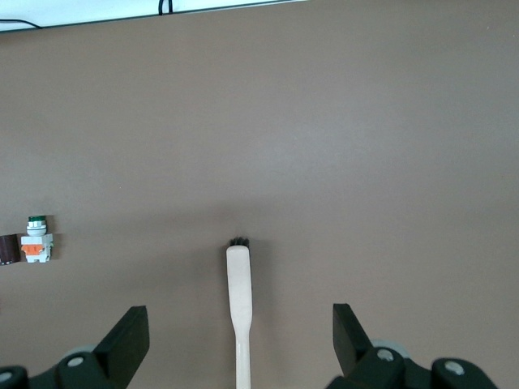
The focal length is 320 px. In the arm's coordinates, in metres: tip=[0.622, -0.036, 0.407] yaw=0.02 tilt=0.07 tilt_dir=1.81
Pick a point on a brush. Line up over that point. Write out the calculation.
Brush: pixel (238, 258)
Spot straight below the gripper: (257, 218)
Error right in the picture ≈ -0.031 m
Error up in the picture ≈ -0.060 m
Picture right, in the arm's axes = (cos(yaw), sin(yaw)) = (cos(0.02), sin(0.02)) = (1.000, 0.020)
Picture up, in the arm's axes = (-sin(yaw), cos(yaw)) = (-0.020, 1.000)
Move = error right * picture right + error up * picture up = -0.031 * (1.000, 0.020) + (-0.060) * (-0.020, 1.000) = (-0.030, -0.061) m
Target = tip + move = (0.622, -0.036) + (-0.030, -0.061) = (0.592, -0.097) m
Length of the move = sqrt((-0.030)^2 + (-0.061)^2) = 0.068 m
Already lined up (within 0.02 m)? 0.068 >= 0.02, so no
